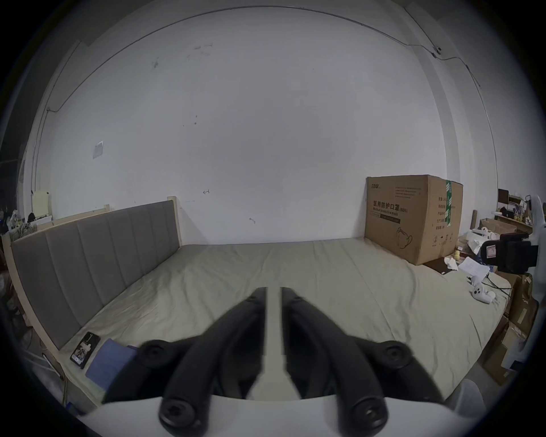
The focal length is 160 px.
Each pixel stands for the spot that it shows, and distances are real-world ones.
Could you work out the distance between point <181, 110> and point <186, 192>?
Answer: 684 mm.
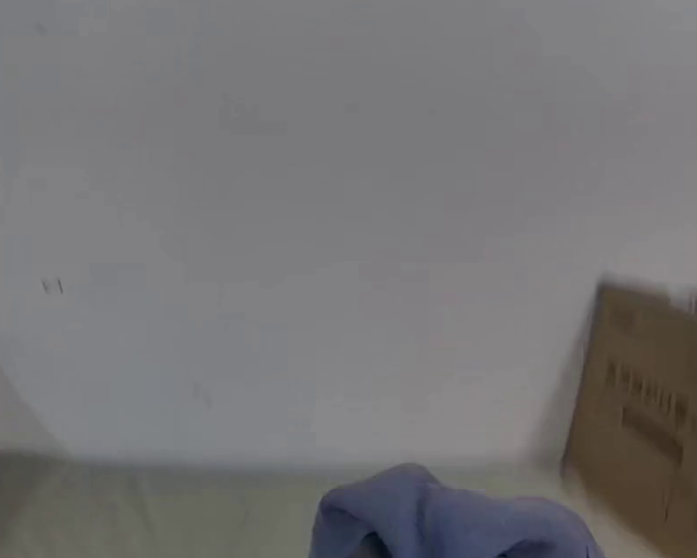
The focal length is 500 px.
Could you work out the distance between point <226, 344> and point <623, 404>?
Answer: 898 mm.
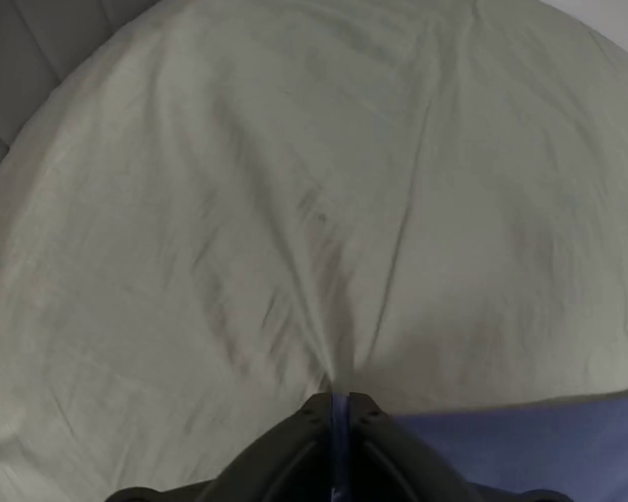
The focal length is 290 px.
Could you work out the distance between point <442, 32> and point <237, 243>?
Answer: 278 mm.
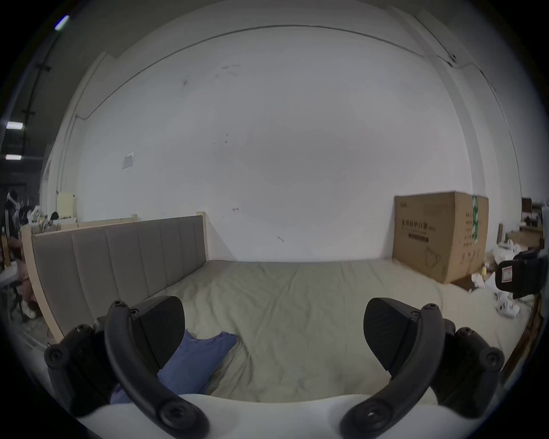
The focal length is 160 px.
Could you work out the distance between point <252, 171> and point <200, 322>?
Answer: 1005 mm.
